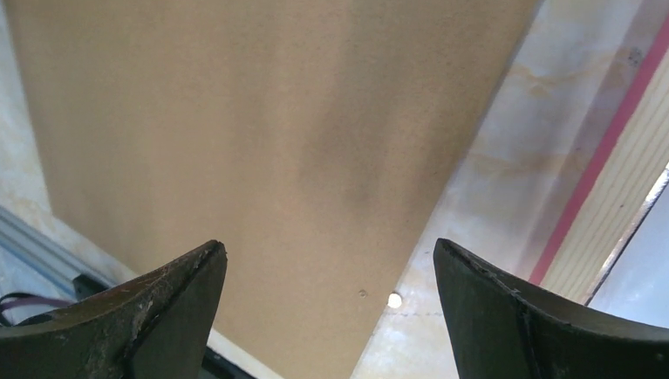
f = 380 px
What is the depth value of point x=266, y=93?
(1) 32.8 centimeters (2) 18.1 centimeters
2
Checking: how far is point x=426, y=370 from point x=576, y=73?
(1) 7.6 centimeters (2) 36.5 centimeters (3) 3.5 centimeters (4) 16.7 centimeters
4
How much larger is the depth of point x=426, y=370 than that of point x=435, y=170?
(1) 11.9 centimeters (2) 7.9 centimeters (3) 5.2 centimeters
3
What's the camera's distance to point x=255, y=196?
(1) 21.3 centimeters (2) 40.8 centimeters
1
